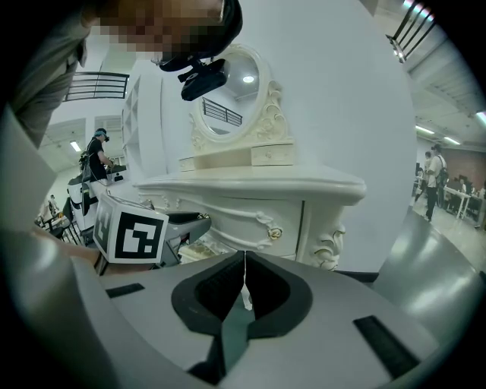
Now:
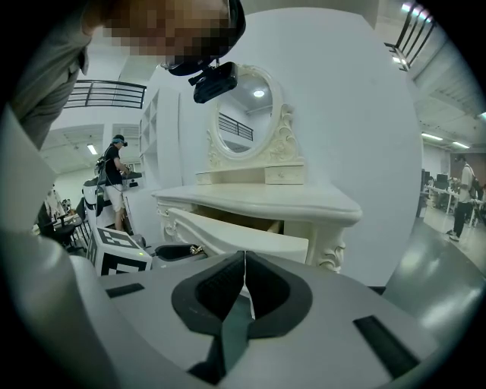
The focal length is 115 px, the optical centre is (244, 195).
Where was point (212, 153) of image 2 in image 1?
[195, 138]
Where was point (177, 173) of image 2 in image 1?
[161, 162]
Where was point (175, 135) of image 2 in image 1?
[158, 122]
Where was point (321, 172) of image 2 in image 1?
[312, 153]
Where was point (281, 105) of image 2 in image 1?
[268, 82]
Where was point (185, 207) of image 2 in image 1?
[166, 195]
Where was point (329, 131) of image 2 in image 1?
[320, 109]
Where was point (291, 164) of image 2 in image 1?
[279, 143]
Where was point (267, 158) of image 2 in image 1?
[254, 139]
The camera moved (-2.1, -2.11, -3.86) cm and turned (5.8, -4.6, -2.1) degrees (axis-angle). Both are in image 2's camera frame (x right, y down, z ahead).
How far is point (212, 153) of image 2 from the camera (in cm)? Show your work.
Match in image 1: (195, 138)
Lens distortion: too large to triangulate
Depth by eye ≈ 80.1 cm
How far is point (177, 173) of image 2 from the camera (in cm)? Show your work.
Match in image 1: (161, 162)
Lens distortion: too large to triangulate
Depth by eye ≈ 110.2 cm
